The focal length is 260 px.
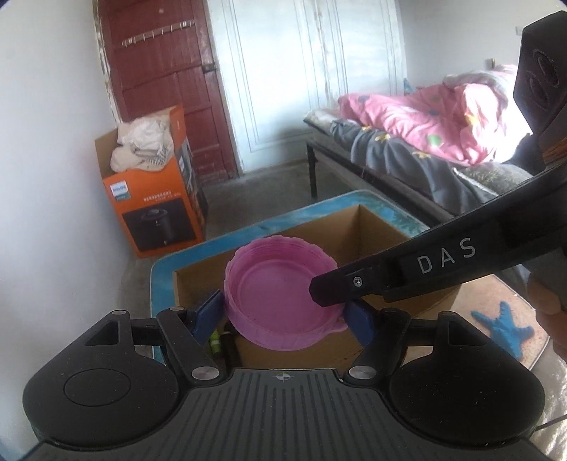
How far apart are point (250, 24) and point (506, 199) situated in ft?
6.737

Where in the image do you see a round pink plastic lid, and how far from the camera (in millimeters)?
(280, 294), 152 millimeters

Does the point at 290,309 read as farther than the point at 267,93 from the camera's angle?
No

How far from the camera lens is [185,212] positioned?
1.244 meters

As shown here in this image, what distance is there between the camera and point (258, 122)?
186.5 cm

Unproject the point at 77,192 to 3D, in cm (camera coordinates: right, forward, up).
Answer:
(-92.4, 91.0, 18.9)

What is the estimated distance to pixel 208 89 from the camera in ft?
5.319

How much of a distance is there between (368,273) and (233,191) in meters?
1.808

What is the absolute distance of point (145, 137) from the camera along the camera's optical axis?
1110mm

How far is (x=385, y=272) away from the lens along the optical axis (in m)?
0.092

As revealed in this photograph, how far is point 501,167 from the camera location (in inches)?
17.98

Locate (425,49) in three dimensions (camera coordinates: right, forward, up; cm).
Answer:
(128.4, 174.5, 169.4)

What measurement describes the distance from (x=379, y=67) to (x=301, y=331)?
244.1 cm

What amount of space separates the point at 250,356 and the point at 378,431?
0.307 m

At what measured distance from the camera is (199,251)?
535mm

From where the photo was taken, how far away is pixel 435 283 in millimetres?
76

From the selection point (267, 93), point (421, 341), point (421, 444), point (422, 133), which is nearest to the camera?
point (421, 444)

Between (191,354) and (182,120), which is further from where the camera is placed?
(182,120)
